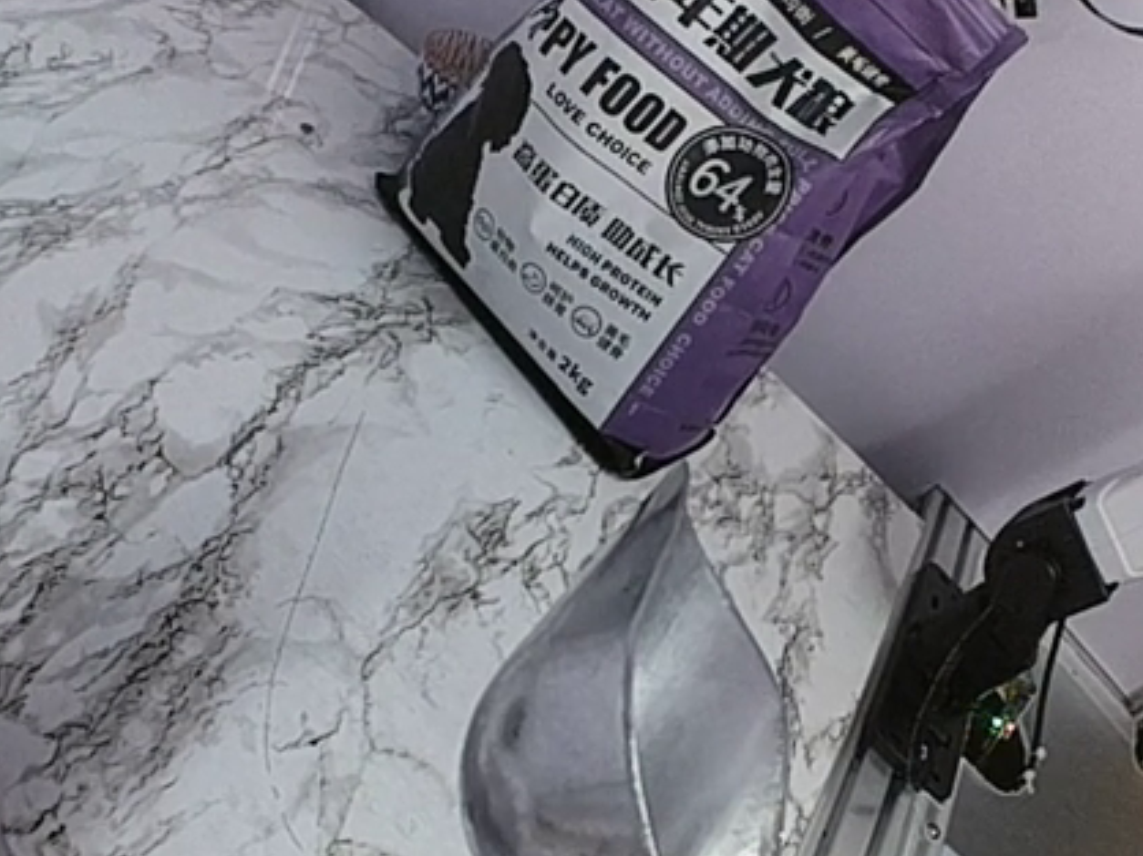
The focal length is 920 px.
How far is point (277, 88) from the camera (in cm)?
52.3
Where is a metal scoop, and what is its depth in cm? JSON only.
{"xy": [627, 745], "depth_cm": 10.7}
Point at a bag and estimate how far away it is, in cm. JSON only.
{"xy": [736, 88], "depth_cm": 39.8}
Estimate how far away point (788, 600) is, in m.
0.536
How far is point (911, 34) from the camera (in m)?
0.369
